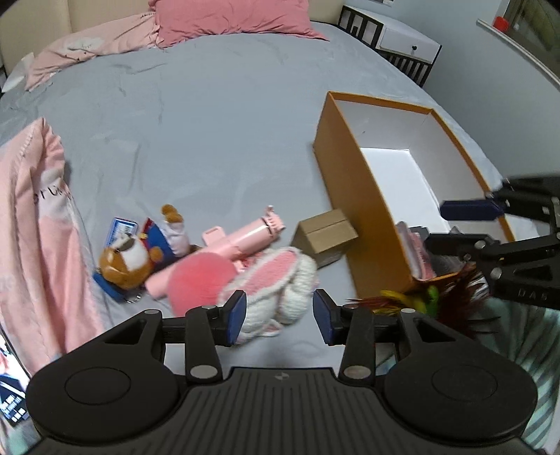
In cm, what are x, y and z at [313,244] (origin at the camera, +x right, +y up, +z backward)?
(3.4, -1.2, -27.7)

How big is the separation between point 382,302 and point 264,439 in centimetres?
22.1

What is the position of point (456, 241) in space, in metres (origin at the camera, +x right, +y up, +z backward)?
(0.130, -0.006, -0.163)

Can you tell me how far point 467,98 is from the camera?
1.066m

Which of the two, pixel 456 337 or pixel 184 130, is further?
pixel 184 130

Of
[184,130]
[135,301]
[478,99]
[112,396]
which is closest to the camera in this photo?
[112,396]

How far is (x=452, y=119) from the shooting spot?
67.4 centimetres

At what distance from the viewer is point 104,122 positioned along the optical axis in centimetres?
43.1

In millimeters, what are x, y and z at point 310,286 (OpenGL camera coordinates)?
(28, -51, -246)

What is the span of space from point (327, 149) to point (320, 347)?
0.275m

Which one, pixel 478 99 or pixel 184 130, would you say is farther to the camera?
pixel 478 99

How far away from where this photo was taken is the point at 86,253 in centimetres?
27.9

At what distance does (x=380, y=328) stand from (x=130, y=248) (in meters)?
0.254

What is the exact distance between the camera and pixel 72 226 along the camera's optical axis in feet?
0.923

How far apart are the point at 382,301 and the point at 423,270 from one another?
0.053 m

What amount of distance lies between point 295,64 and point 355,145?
537 millimetres

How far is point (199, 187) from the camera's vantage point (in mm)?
370

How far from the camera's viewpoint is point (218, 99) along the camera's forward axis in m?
0.497

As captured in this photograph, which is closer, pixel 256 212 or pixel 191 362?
pixel 191 362

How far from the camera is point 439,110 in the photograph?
68.1 cm

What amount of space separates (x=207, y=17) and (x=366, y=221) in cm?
101.5

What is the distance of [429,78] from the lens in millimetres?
1227

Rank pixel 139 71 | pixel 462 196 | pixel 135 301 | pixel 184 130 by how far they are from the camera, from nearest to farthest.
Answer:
pixel 135 301 < pixel 462 196 < pixel 184 130 < pixel 139 71
